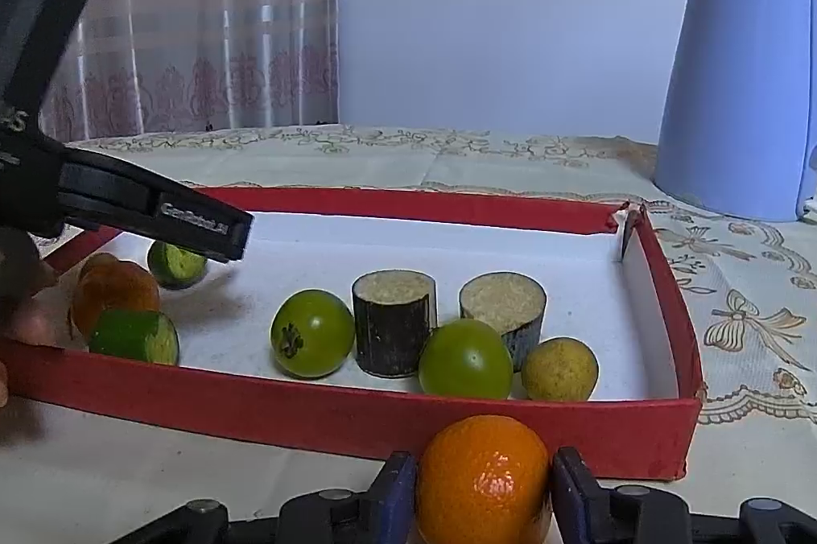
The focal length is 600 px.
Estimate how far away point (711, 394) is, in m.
0.246
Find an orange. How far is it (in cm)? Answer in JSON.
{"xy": [115, 290], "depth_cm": 23.8}
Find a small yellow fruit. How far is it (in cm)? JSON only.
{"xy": [559, 369], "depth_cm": 21.6}
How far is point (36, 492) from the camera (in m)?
0.166
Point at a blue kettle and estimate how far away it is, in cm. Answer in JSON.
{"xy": [755, 85], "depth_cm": 42.8}
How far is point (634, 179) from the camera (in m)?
0.541
